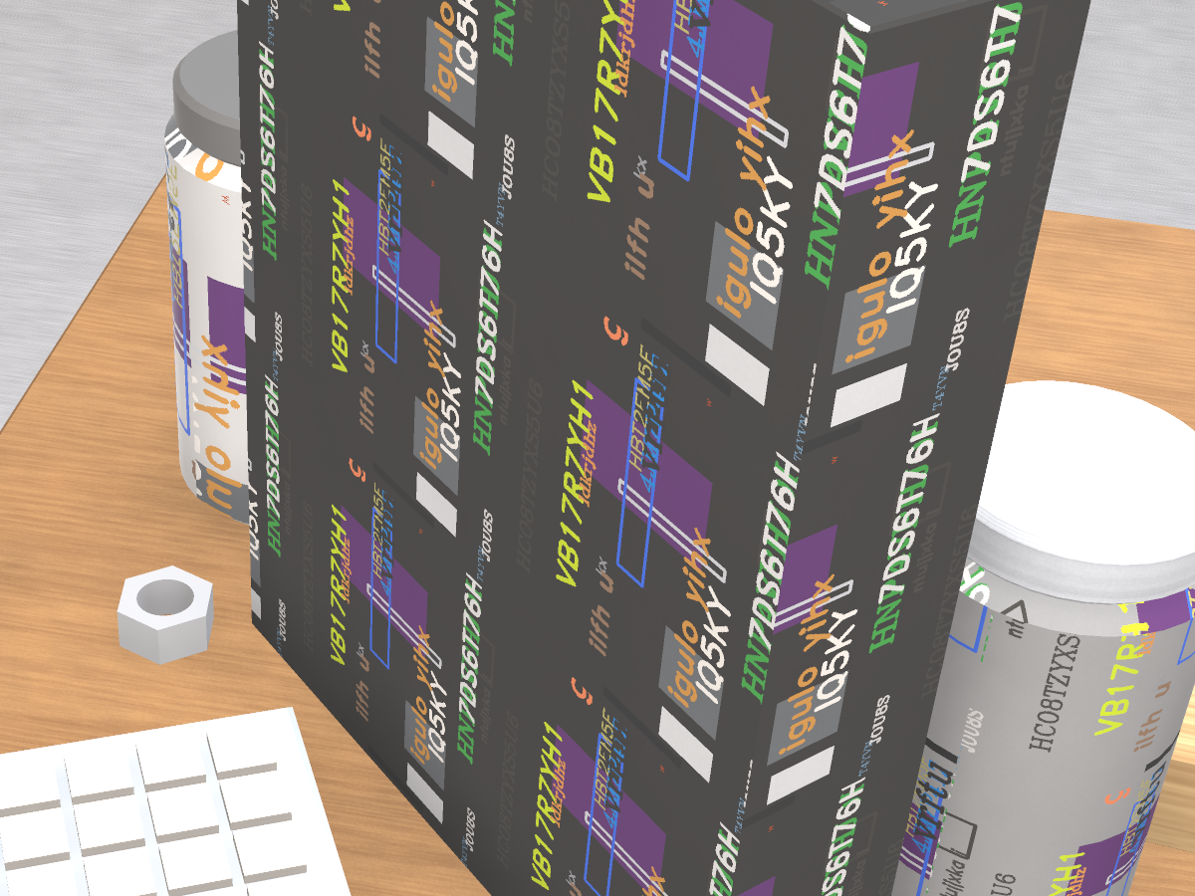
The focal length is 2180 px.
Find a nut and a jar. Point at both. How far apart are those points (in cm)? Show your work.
Nut: at (158, 628), depth ~ 62.9 cm
Jar: at (1061, 653), depth ~ 48.6 cm
Difference across the image ~ 23.0 cm
Depth difference = 62.9 - 48.6 = 14.3 cm
Straight-line distance = sqrt(difference across the image**2 + depth difference**2) = sqrt(23.0**2 + 14.3**2) = 27.1 cm
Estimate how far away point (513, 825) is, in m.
0.550
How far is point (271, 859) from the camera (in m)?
0.556
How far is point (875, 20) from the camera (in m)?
0.356
